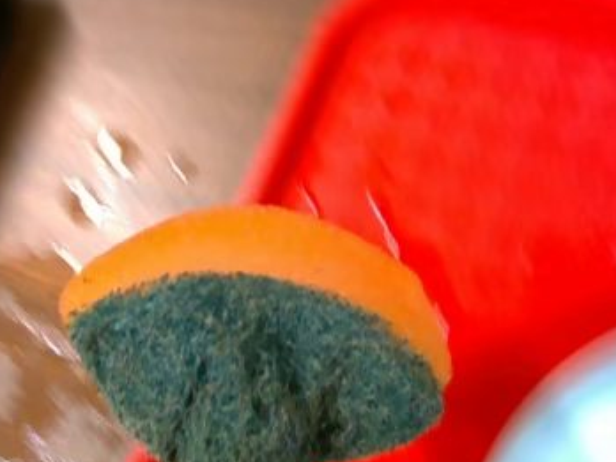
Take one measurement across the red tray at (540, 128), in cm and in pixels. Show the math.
True span ≈ 14.7 cm
Opposite edges: (349, 0), (610, 326)
Apparent span = √((610 - 349)² + (326 - 0)²) = 418 px
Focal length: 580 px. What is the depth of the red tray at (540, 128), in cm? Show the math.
Distance from the camera = focal length × true span / apparent span = 580 × 14.7 / 418 = 20.4 cm
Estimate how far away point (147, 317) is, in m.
0.072
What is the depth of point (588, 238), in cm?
19.4
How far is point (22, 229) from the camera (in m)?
0.242
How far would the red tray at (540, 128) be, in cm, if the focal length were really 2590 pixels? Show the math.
Distance from the camera = focal length × true span / apparent span = 2590 × 14.7 / 418 = 91.1 cm
